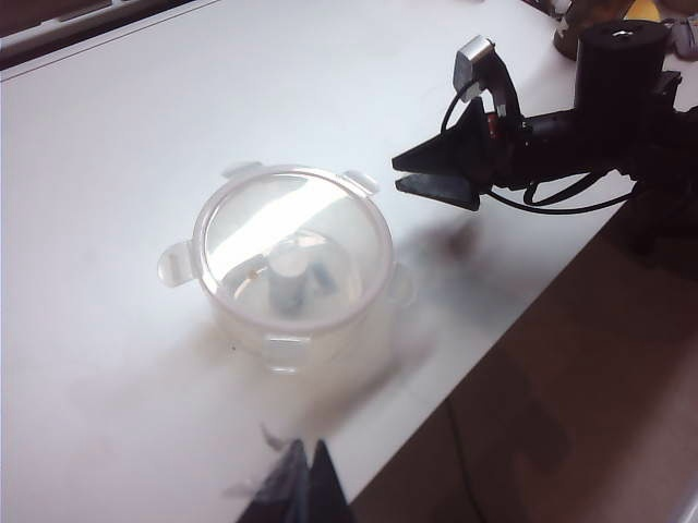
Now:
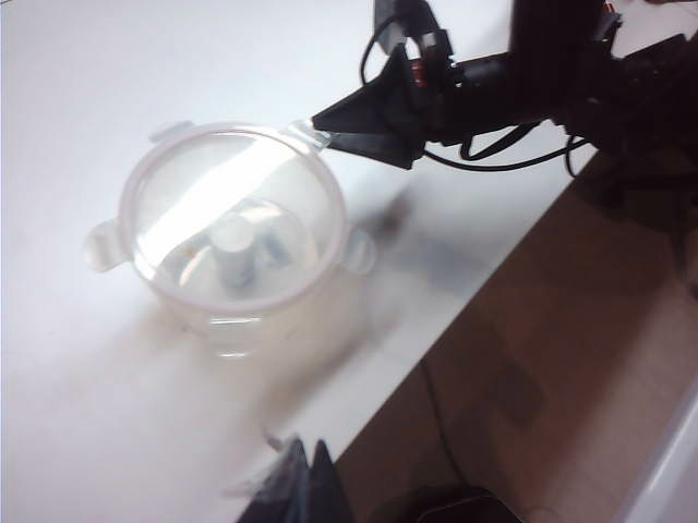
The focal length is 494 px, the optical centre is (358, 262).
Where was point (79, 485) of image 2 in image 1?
[131, 489]
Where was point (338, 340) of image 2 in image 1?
[377, 366]
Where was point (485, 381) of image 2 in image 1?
[510, 424]
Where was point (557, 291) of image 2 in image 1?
[586, 335]
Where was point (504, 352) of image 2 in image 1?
[530, 395]
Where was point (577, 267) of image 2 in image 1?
[606, 312]
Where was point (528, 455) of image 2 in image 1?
[552, 503]
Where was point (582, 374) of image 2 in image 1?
[611, 422]
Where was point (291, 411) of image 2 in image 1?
[331, 432]
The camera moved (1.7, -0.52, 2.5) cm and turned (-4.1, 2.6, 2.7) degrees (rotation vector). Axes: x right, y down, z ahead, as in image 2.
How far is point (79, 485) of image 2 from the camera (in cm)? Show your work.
Match in image 1: (131, 489)
Lens distortion: small
Without the rotation = (131, 489) rotated by (4.1, -2.6, -2.7) degrees = (121, 463)
Disparity in x = 121 - 79 = 42 px
Pixels from centre = 121 - 358 = -237 px
Depth = (focal length × move right - pixels from centre × move ahead) / disparity = (494 × 1.7 - (-237) × 2.5) / 42 = (839.8 - (-592.5)) / 42 = 1432.3 / 42 = 34.1 cm
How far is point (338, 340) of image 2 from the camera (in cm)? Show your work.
Match in image 1: (377, 366)
Lens distortion: small
Without the rotation = (377, 366) rotated by (4.1, -2.6, -2.7) degrees = (358, 329)
Disparity in x = 358 - 338 = 20 px
Pixels from centre = 358 - 358 = 0 px
Depth = (focal length × move right - pixels from centre × move ahead) / disparity = (494 × 1.7 - 0 × 2.5) / 20 = (839.8 - 0) / 20 = 839.8 / 20 = 42.0 cm
